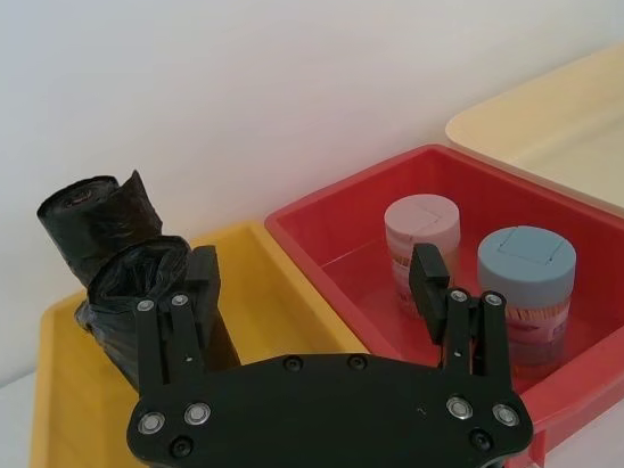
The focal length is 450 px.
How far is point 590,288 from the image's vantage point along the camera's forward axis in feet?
1.01

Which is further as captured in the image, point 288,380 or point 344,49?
point 344,49

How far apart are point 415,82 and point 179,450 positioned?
1.423 ft

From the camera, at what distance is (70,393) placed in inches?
11.45

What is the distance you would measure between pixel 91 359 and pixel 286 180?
0.23 meters

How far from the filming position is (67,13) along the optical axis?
11.50 inches

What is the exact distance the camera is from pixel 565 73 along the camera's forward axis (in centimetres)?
50.8

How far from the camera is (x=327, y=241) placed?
1.319 feet

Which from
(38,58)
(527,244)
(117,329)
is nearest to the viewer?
(117,329)

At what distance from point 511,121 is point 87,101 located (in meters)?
0.43

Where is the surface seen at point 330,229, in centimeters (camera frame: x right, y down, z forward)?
(1.6, -0.4, 39.8)

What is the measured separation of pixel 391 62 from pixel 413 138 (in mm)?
90

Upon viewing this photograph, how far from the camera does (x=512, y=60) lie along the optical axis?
509 mm

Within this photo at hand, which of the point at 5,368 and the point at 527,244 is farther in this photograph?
the point at 5,368

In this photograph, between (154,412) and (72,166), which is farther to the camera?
(72,166)

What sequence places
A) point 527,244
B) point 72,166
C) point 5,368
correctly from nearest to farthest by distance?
point 527,244
point 72,166
point 5,368

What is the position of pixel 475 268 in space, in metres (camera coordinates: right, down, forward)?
(0.132, 0.028, 0.367)

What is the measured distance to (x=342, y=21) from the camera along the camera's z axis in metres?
0.39

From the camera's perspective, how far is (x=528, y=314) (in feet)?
0.82

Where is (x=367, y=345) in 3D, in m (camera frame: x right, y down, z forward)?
(0.029, 0.059, 0.240)

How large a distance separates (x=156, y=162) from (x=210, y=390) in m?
0.29

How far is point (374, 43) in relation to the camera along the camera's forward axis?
1.368ft

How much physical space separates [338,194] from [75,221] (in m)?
0.22
